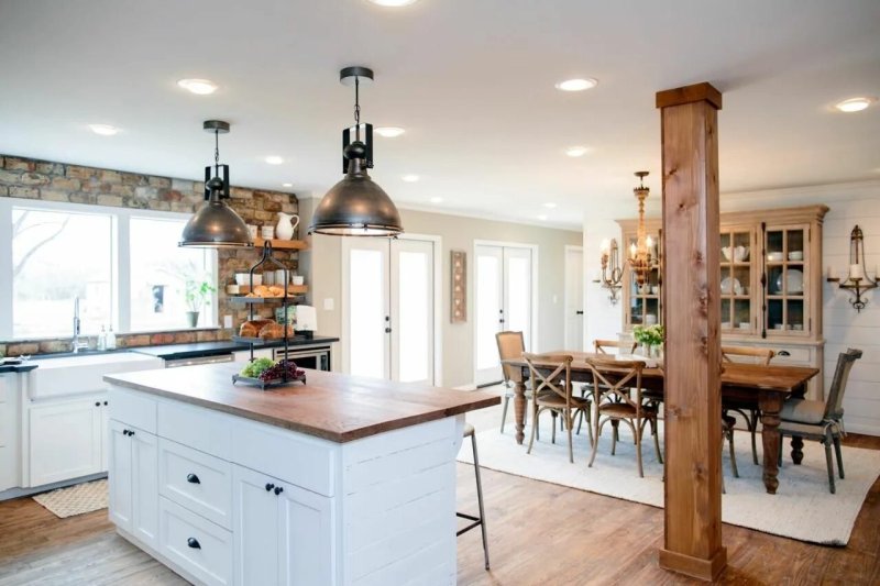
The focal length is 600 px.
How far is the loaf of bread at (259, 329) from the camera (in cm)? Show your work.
Endpoints: (240, 325), (275, 323)
Physical size ≈ 21.9 cm
Size in the image = √((275 − 240)² + (325 − 323)²) = 35 px
Depth = focal length × physical size ÷ size in the image = 600 × 21.9 ÷ 35 = 375.4 cm
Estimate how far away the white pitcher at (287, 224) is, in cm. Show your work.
Endpoints: (286, 212), (286, 240)
Physical size ≈ 27.7 cm
Size in the image = 240 − 212 = 28 px
Depth = focal length × physical size ÷ size in the image = 600 × 27.7 ÷ 28 = 593.6 cm
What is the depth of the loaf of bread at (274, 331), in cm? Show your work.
Endpoints: (259, 331), (294, 333)
Physical size ≈ 20.1 cm
Size in the image = √((294 − 259)² + (333 − 331)²) = 35 px
Depth = focal length × physical size ÷ size in the image = 600 × 20.1 ÷ 35 = 344.6 cm
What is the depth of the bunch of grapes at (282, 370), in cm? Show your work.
Endpoints: (259, 376), (305, 376)
Physical size ≈ 23.4 cm
Size in the image = 305 − 259 = 46 px
Depth = focal length × physical size ÷ size in the image = 600 × 23.4 ÷ 46 = 305.2 cm
